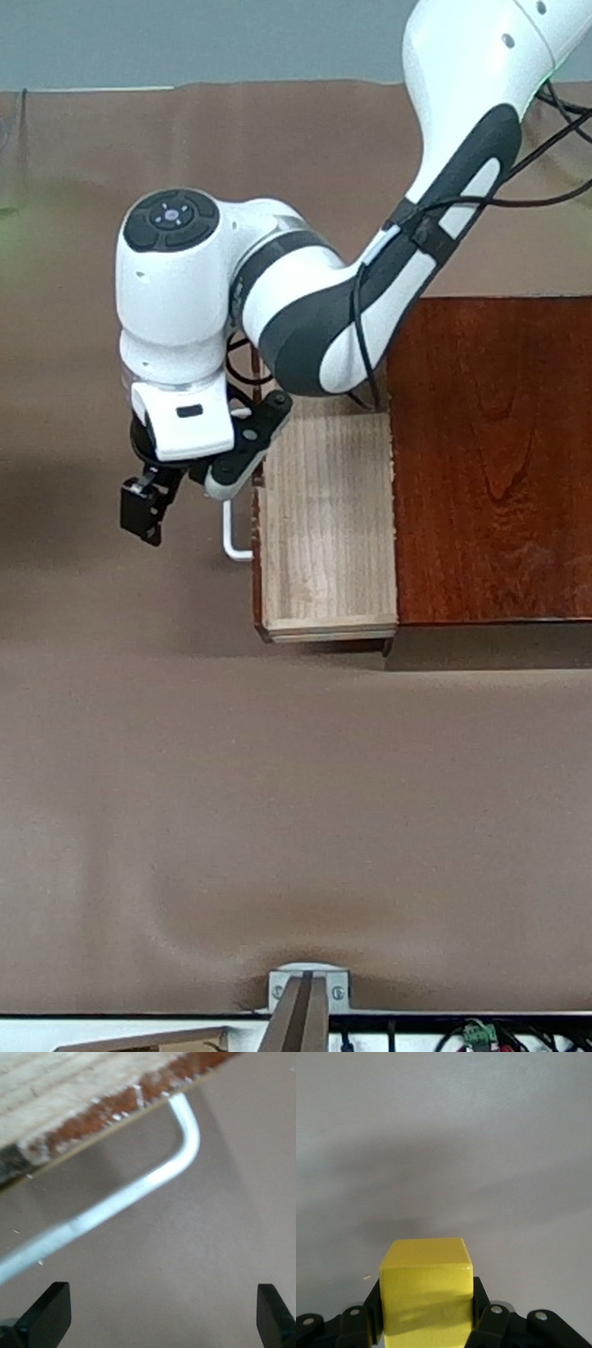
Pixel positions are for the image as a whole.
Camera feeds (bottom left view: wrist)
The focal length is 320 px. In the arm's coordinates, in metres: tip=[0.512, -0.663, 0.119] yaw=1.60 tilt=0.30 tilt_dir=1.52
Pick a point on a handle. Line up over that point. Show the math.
Handle: at (122, 1194)
Where the gripper would land: (128, 1240)
Error right in the picture: about -0.004 m
Error up in the picture: about 0.042 m
Picture right, in the arm's axes = (cos(yaw), sin(yaw)) = (cos(1.60), sin(1.60)) = (-0.029, 1.000)
Picture up, in the arm's axes = (-sin(yaw), cos(yaw)) = (-1.000, -0.029)
Move = error right * picture right + error up * picture up = -0.004 * (-0.029, 1.000) + 0.042 * (-1.000, -0.029) = (-0.042, -0.005) m
Target = tip + move = (0.512, -0.663) + (-0.042, -0.005) = (0.470, -0.668) m
Distance to move = sqrt((-0.042)^2 + (-0.005)^2) = 0.042 m
Lined up to begin with (within 0.02 m)? 0.042 >= 0.02, so no
